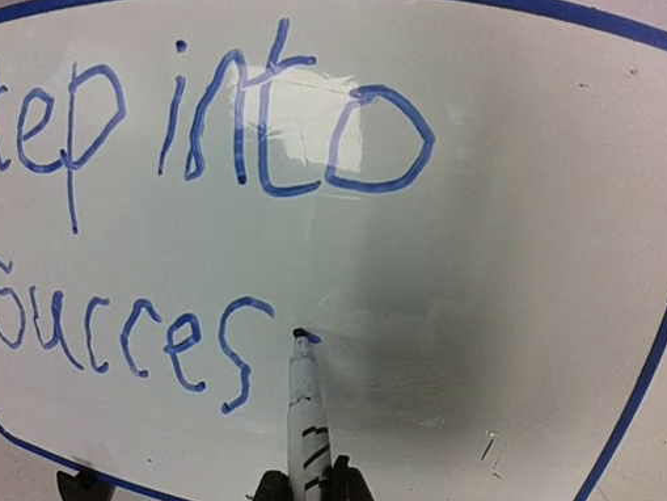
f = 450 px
please estimate depth for the spot at (150, 75)
(Unit: meters) A rough figure will do. 0.12 meters
The spot at (396, 274) is it farther from camera than the spot at (520, 97)? Yes or no? yes
Distance of the spot at (21, 32) from the lens (meters)? A rough figure will do. 0.12 meters
